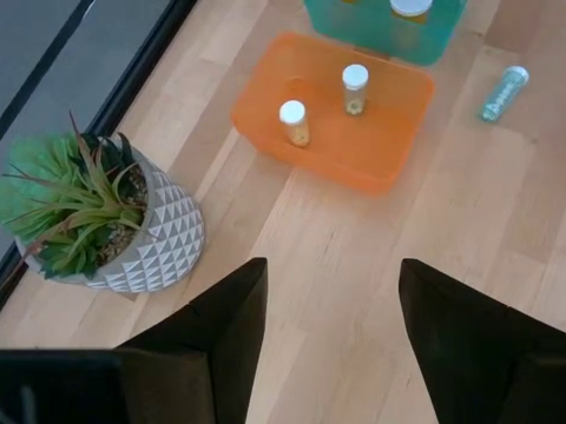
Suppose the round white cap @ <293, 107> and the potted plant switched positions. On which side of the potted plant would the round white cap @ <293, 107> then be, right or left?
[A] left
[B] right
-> A
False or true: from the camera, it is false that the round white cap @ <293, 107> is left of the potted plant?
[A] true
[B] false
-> A
